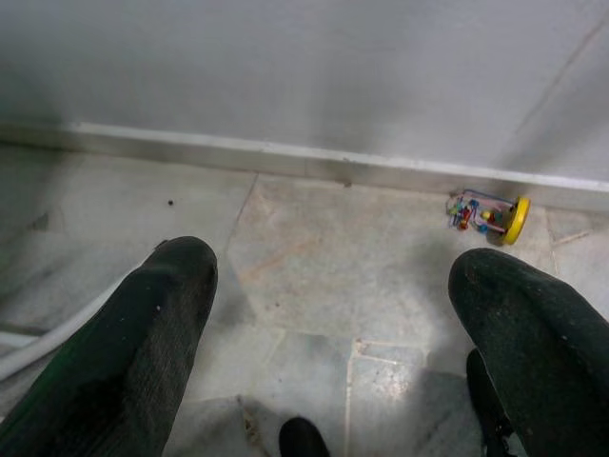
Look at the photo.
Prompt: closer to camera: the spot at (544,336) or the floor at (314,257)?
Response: the spot at (544,336)

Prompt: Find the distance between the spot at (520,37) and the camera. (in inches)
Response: 16.5 in

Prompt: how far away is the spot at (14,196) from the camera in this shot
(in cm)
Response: 84.7 cm

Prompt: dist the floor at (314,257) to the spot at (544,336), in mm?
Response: 663 mm

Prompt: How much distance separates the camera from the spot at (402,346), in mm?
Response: 659 mm

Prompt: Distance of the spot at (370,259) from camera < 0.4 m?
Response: no

